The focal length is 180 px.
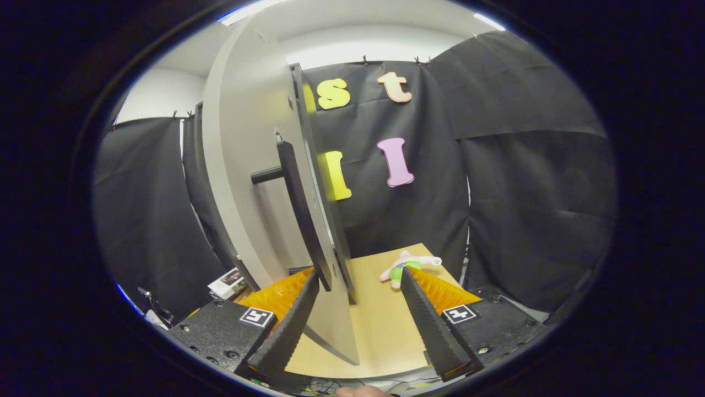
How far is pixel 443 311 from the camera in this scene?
6.7 cm

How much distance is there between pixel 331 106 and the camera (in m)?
0.885

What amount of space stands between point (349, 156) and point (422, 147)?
41.6 cm

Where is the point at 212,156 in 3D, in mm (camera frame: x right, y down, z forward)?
(-89, -33, 82)

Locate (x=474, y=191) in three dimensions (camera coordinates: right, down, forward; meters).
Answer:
(0.716, -0.075, 0.873)

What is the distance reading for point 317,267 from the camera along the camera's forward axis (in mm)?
133

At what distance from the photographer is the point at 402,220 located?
1.009 meters

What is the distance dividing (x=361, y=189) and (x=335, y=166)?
20.3cm

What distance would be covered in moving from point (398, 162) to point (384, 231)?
45.8 centimetres

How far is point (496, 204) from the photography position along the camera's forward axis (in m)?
0.728

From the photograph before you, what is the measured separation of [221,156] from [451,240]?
1237mm

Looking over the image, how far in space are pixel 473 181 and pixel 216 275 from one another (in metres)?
1.701

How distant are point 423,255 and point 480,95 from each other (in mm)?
934

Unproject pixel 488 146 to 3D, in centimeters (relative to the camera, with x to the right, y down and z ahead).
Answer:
(68.1, -32.3, 66.1)

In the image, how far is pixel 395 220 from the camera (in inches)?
39.85

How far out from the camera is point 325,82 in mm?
842

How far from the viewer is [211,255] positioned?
0.801 metres

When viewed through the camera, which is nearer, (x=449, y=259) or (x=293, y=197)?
(x=293, y=197)

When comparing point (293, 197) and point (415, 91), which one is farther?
point (415, 91)

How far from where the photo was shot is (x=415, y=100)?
2.712 feet

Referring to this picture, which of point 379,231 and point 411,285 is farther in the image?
point 379,231

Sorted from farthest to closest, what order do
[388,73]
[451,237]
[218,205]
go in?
[451,237], [388,73], [218,205]

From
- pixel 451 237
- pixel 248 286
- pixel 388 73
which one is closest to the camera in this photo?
pixel 248 286
